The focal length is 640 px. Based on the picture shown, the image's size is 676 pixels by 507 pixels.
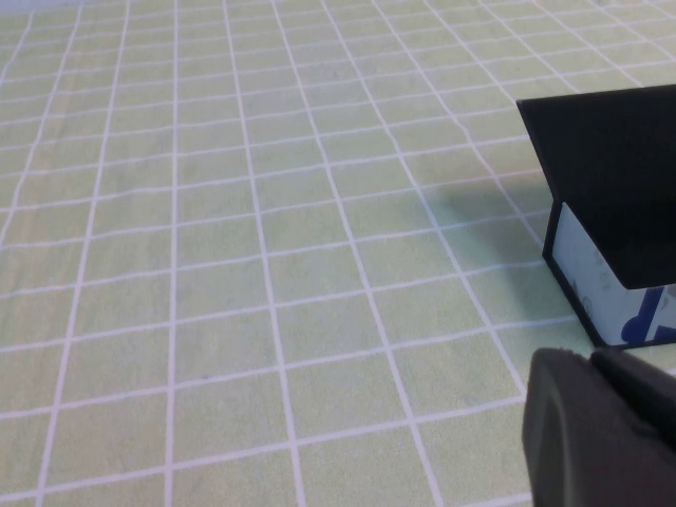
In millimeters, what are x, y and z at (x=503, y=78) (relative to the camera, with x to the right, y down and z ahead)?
(132, -144, 501)

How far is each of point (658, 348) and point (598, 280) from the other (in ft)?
0.13

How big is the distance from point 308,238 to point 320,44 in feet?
0.92

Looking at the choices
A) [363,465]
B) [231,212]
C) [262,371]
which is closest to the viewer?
[363,465]

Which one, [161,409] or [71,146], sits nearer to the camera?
[161,409]

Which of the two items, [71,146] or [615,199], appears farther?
[71,146]

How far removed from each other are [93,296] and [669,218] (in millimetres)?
280

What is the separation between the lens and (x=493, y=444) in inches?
9.89

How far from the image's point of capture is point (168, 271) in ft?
1.13

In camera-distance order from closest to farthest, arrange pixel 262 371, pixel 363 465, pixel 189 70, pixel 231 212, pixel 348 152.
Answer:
pixel 363 465 < pixel 262 371 < pixel 231 212 < pixel 348 152 < pixel 189 70

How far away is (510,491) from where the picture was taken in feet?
0.77

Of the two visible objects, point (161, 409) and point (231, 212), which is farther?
point (231, 212)

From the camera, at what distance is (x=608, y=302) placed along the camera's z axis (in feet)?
0.91

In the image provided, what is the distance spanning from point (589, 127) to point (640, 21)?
1.062ft

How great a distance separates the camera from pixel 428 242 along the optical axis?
351mm

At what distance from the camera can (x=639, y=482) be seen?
0.07 metres

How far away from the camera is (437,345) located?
0.29m

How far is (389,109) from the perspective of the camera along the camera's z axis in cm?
47.4

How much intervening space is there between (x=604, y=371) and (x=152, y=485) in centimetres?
19.7

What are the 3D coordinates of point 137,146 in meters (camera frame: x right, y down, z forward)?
(-0.138, -0.082, 0.450)

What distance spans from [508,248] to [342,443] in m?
0.15

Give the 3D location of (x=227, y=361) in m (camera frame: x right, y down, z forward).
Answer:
(-0.049, 0.045, 0.293)

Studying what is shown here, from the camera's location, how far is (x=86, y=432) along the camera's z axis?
268mm
